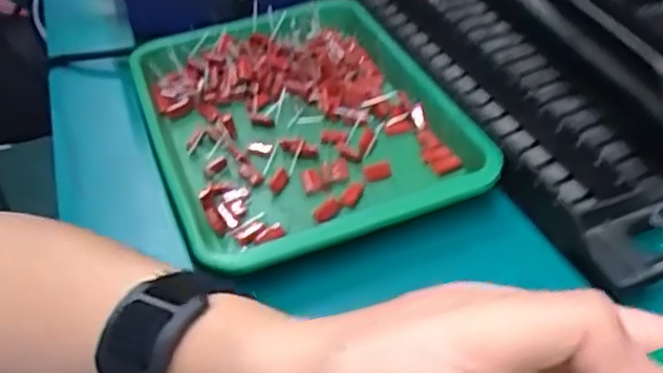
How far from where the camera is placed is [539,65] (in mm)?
472

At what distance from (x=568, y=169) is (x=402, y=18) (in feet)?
0.65

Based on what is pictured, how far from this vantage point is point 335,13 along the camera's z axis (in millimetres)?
498

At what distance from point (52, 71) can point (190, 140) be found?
0.509 feet

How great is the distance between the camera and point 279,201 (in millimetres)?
391

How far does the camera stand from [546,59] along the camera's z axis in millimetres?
472

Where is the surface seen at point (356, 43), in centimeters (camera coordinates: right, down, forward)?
(1.6, -9.6, 47.6)

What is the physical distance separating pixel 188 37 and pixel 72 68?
0.09 meters

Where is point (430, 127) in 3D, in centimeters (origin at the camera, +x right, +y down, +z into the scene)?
(5.8, -3.5, 42.3)

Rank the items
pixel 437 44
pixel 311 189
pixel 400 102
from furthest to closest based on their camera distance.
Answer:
pixel 437 44, pixel 400 102, pixel 311 189

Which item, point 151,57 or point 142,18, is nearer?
point 151,57

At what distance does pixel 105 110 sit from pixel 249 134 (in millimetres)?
145

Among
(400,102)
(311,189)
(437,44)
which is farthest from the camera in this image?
(437,44)

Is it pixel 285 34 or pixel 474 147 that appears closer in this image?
pixel 474 147

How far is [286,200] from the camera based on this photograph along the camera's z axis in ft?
1.28

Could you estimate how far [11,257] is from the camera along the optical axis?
0.28 meters

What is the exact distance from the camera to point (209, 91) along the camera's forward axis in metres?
0.45

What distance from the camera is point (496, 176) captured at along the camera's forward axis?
14.51 inches

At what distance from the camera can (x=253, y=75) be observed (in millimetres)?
455

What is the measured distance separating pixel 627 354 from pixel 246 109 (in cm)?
31.4

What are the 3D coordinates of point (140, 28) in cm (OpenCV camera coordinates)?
(-14.7, -12.1, 53.8)

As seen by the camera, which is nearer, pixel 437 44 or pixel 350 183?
pixel 350 183

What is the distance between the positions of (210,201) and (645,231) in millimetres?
215
